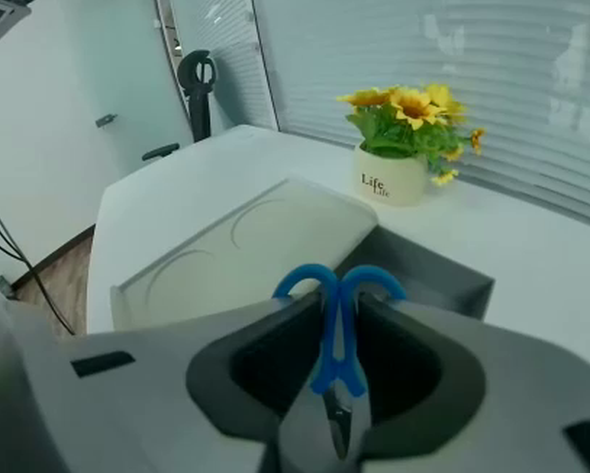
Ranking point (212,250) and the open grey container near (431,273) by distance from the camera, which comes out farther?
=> point (212,250)
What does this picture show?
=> A gripper holds a pair of blue-handled scissors over a white table with an open grey box, a pale lid or tray and a pot of yellow flowers.
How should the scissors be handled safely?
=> Hold them by the handles and keep the blades closed and pointed away from people.
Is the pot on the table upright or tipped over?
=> Upright
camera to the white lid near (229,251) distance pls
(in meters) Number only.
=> 0.211
